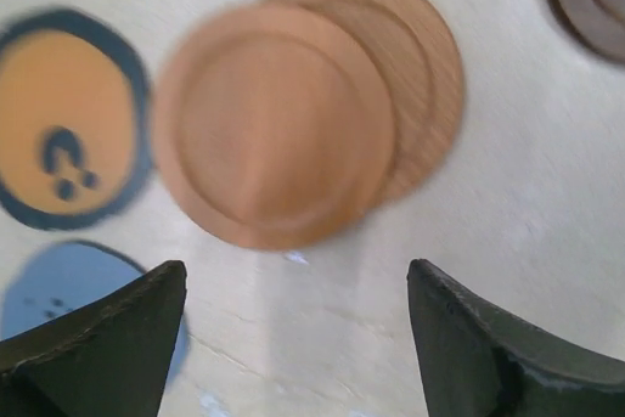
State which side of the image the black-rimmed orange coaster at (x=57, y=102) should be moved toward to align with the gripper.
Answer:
right
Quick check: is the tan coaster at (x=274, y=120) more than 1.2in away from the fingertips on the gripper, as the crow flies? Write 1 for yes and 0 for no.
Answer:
1
